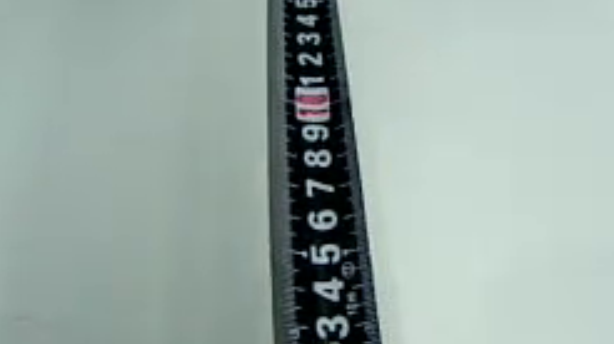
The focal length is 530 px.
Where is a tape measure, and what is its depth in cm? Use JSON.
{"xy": [325, 307], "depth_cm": 12.8}
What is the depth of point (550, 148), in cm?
17.3
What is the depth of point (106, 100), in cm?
18.3
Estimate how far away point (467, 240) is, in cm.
15.6
